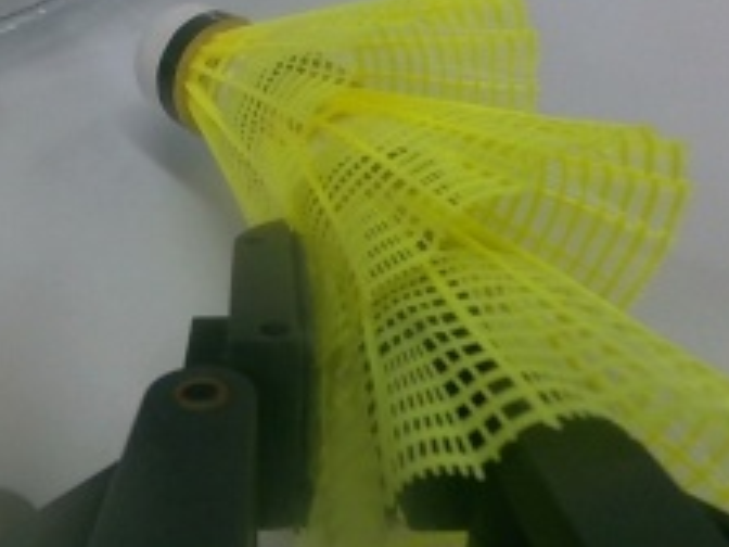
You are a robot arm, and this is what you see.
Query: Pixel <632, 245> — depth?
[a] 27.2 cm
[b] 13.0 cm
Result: [b] 13.0 cm
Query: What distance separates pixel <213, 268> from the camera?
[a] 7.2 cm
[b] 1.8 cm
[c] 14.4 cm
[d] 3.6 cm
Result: [c] 14.4 cm
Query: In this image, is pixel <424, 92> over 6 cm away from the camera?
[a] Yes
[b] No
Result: [a] Yes
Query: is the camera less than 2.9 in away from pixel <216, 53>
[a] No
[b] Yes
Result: [a] No
